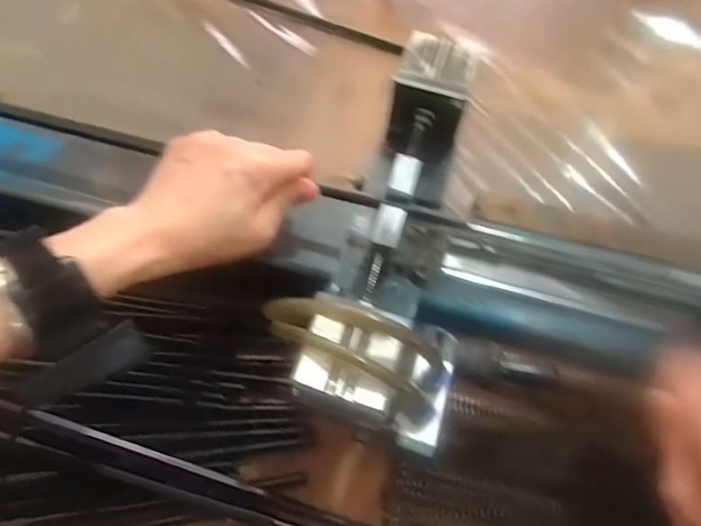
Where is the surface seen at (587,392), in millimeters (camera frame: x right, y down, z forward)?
(181, 99, 417)

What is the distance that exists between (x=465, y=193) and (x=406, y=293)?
180 mm

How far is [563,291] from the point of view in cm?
43.7

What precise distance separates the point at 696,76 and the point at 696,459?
46.9 centimetres

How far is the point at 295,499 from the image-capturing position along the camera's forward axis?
0.410 m

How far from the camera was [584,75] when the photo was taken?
2.034 ft

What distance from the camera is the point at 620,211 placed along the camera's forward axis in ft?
1.699

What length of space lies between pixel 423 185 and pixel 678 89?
0.365 m

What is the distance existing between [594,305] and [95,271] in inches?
13.89

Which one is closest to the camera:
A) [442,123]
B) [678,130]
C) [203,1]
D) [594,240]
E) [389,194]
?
[389,194]

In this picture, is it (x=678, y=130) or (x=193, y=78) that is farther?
(x=193, y=78)

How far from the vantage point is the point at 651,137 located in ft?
1.912

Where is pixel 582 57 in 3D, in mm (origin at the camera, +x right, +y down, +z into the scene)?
(268, -238, 632)

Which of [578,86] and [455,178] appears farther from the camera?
[578,86]

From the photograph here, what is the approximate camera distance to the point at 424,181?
41.7 centimetres

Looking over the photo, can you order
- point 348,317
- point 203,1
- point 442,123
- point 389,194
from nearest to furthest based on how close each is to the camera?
point 348,317 < point 389,194 < point 442,123 < point 203,1

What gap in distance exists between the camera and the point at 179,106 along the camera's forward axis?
67.4 centimetres

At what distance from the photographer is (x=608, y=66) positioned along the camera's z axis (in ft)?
2.036

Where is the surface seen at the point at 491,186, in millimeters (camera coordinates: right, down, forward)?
(137, -74, 531)

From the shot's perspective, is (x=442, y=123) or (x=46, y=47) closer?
(x=442, y=123)

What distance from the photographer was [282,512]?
15.96 inches

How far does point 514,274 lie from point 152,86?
489mm

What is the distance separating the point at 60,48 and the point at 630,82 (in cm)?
65.0
